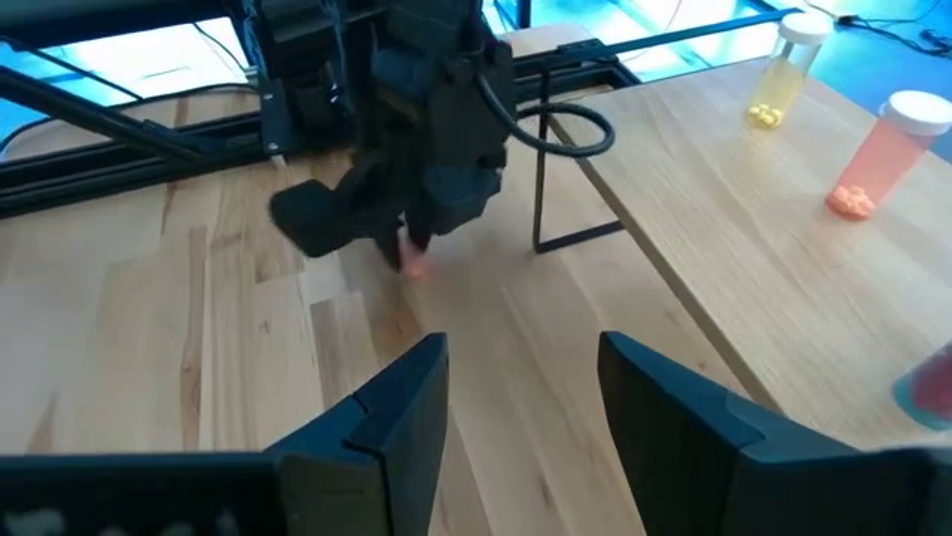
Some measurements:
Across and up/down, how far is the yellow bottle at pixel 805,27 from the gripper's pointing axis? 0.168 metres right, 0.088 metres up
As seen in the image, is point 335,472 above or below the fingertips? below
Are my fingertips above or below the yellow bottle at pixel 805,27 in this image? below
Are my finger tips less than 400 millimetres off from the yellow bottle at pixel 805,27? yep
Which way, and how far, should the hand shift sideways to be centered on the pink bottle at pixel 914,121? 0.179 metres right
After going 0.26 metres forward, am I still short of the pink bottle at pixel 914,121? nope
